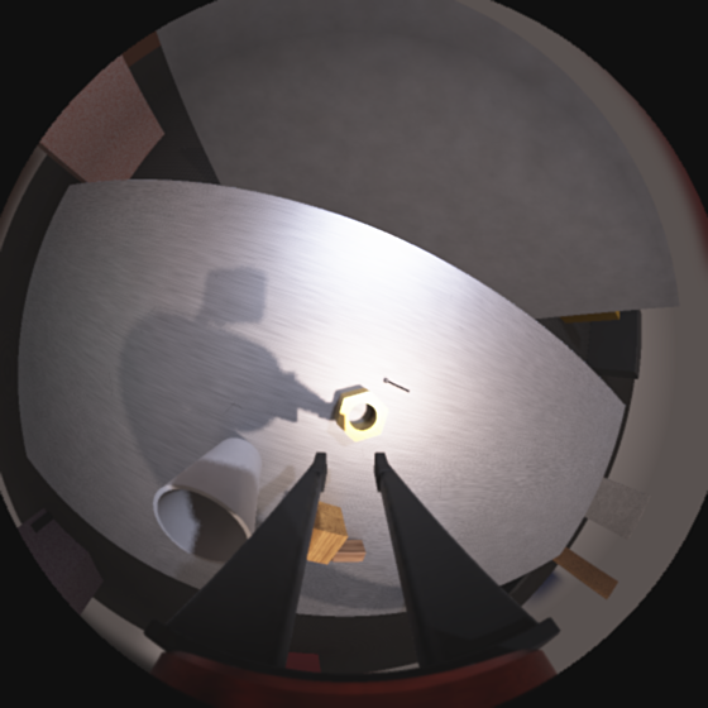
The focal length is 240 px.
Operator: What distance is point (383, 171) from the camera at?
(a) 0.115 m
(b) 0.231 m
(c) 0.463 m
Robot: c
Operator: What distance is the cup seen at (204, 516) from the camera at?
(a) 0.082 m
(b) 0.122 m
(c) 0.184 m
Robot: b
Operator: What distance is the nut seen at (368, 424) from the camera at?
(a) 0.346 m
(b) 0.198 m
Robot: b
